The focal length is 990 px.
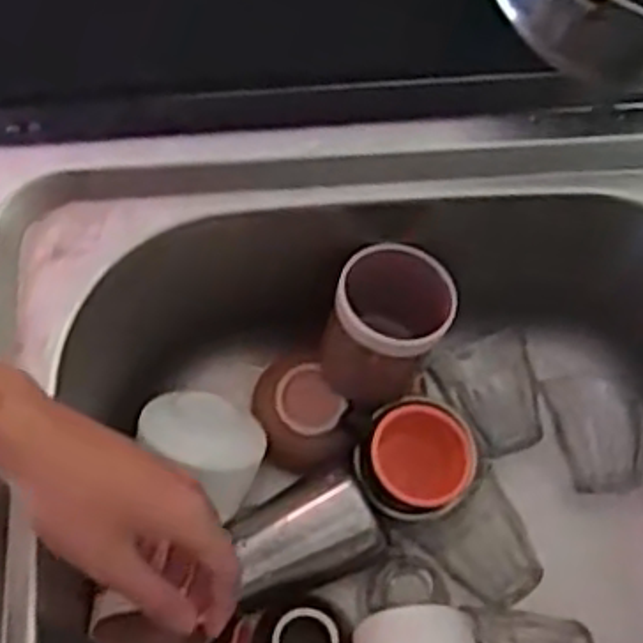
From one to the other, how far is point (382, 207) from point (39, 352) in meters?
0.207

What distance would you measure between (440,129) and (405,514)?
0.756 ft

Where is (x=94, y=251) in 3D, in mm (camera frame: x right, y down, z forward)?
(-125, -38, 545)

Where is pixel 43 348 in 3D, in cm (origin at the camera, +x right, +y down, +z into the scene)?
(-15.1, 1.5, 53.5)

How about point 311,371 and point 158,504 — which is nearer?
point 158,504

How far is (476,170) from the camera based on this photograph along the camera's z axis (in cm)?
55.9

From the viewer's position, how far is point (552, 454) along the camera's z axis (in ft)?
2.182

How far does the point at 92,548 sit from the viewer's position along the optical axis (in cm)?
44.3

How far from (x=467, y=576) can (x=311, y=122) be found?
0.294m

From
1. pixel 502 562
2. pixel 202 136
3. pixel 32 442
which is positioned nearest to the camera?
pixel 32 442

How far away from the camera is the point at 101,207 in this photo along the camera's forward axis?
553mm

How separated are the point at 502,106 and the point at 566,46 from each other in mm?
59

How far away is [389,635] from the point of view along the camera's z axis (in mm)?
572

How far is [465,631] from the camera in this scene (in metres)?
0.579

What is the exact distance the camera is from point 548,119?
1.814ft

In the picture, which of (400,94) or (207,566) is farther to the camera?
(400,94)

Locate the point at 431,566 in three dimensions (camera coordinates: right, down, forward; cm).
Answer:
(6.9, 15.4, 61.3)

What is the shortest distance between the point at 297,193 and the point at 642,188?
0.635 feet

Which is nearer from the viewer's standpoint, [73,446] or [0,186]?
[73,446]

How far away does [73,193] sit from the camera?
1.830ft

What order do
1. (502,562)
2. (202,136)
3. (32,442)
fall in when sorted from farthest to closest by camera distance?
(502,562) → (202,136) → (32,442)

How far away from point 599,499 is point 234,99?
0.358m

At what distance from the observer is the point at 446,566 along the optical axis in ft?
2.013
